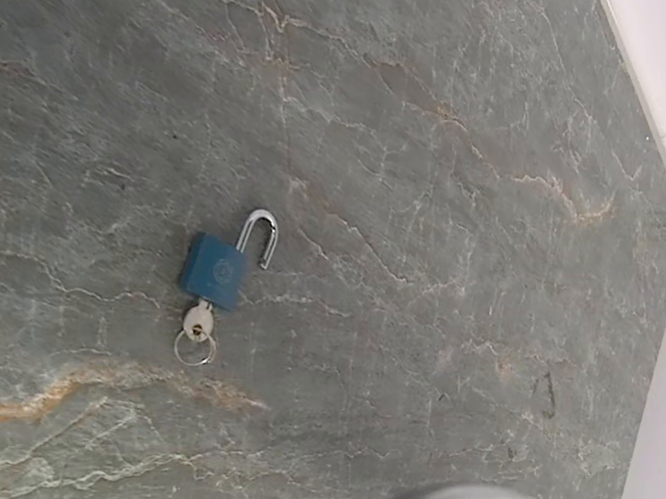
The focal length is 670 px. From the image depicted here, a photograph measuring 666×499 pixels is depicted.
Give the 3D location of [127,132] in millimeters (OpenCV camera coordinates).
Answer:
(-76, -40, 289)

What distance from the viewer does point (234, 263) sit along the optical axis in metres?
0.310

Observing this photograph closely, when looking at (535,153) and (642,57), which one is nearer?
(535,153)

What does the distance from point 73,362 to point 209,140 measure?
104 mm

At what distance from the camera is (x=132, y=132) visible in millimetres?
290

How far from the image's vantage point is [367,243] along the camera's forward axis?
38.3 cm

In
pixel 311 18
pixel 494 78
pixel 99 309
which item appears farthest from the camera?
pixel 494 78

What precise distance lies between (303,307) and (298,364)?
0.027 metres

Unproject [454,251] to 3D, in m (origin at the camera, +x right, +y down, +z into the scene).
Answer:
(0.082, 0.003, 0.439)

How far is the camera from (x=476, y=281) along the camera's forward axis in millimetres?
458

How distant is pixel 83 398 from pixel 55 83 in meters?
0.108

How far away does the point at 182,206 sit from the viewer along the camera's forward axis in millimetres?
305

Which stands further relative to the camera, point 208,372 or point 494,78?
point 494,78

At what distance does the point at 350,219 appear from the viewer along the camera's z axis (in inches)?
14.71

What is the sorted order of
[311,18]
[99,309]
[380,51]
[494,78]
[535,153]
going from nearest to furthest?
1. [99,309]
2. [311,18]
3. [380,51]
4. [494,78]
5. [535,153]

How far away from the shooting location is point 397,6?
1.298 ft

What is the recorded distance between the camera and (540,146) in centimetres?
51.1

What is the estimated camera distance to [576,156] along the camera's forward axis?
552mm

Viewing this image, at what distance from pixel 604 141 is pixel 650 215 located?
140 mm

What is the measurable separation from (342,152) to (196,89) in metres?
0.087

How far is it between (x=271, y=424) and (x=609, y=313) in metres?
0.413

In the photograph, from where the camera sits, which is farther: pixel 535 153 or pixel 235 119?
pixel 535 153

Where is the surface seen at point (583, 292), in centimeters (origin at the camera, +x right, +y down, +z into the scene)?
(22.6, 3.6, 57.7)
